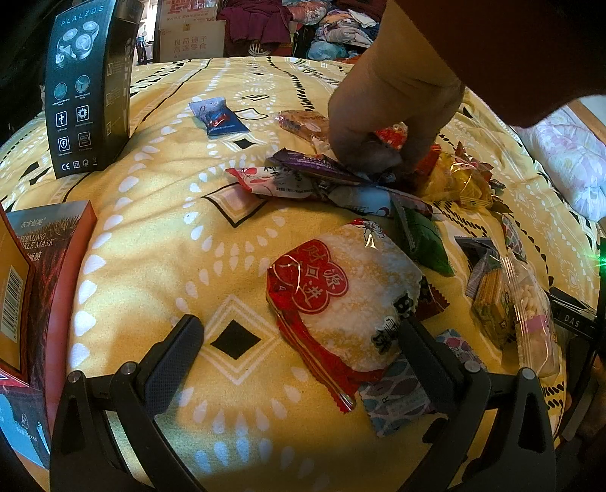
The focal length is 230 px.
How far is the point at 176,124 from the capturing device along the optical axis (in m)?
0.211

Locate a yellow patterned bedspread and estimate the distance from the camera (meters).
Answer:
(158, 234), 0.120 meters

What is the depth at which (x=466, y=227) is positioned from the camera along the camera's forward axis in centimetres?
20.2

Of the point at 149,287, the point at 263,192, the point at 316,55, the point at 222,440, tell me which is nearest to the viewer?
the point at 222,440

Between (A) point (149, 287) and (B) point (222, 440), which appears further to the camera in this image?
(A) point (149, 287)

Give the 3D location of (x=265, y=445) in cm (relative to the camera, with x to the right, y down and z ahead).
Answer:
(-1.5, 7.8, 6.9)

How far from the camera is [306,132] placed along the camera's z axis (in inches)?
9.50

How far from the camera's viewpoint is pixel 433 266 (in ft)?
0.482

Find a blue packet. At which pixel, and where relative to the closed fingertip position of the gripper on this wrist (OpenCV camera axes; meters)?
(217,117), offset (-0.092, -0.183, 0.083)

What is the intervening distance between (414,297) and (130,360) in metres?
0.141

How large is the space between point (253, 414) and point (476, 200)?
0.299 metres

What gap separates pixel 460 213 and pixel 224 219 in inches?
9.38

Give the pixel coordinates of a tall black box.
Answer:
(88,91)

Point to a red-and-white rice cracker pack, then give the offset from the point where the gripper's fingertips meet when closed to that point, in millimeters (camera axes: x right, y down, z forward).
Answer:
(340, 299), offset (18, -14, -29)

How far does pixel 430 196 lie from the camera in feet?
0.665

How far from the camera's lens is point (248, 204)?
0.489ft

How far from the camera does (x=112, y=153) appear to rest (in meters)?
0.160

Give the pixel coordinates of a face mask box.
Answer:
[45, 272]

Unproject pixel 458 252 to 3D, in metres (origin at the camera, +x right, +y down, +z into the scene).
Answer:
(0.136, 0.000, 0.170)

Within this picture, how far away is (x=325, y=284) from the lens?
10.4 cm

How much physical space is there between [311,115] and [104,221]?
268mm

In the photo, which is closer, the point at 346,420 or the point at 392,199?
the point at 346,420
